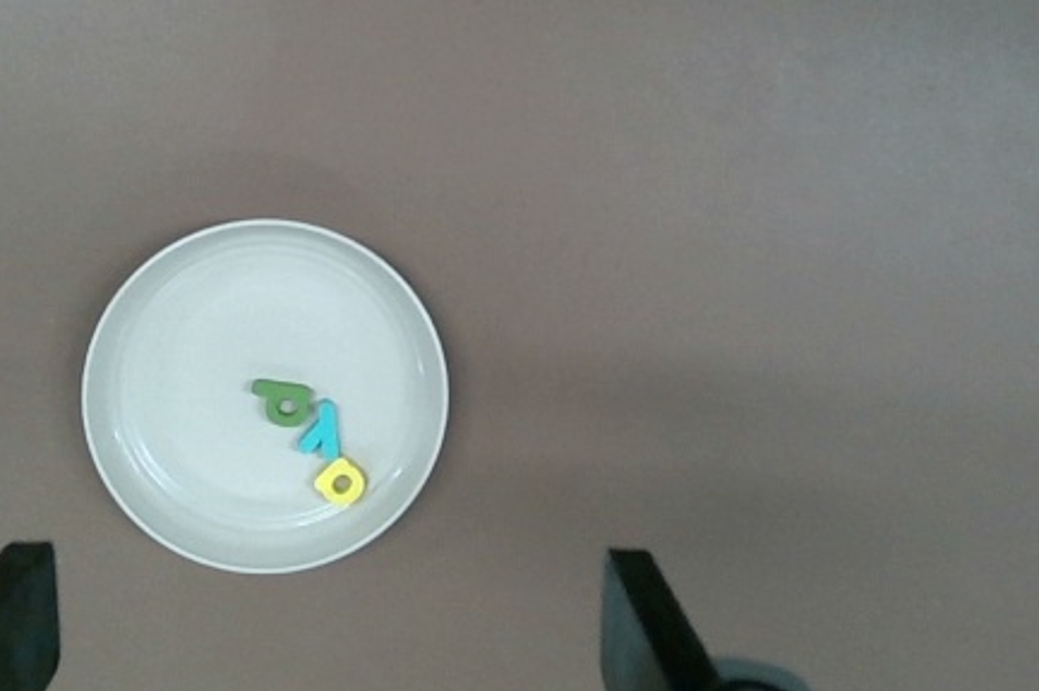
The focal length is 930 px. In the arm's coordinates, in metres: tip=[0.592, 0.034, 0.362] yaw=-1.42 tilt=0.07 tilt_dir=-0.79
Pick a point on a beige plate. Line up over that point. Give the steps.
Beige plate: pixel (188, 346)
Going straight down, the gripper lands at: (338, 292)
Gap right in the image ≈ -0.084 m
Gap up in the image ≈ -0.029 m
Image right, in the arm's axes = (cos(yaw), sin(yaw)) = (cos(-1.42), sin(-1.42)) = (0.150, -0.989)
Image up, in the arm's axes = (-sin(yaw), cos(yaw)) = (0.989, 0.150)
Move = gap right · image right + gap up · image up = -0.084 · (0.150, -0.989) + (-0.029) · (0.989, 0.150) = (-0.041, 0.079) m
Target = tip + move = (0.592, 0.034) + (-0.041, 0.079) = (0.551, 0.113) m
Length of the move = √((-0.041)² + 0.079²) = 0.089 m
Lined up already (within 0.02 m)? 0.089 ≥ 0.02, so no
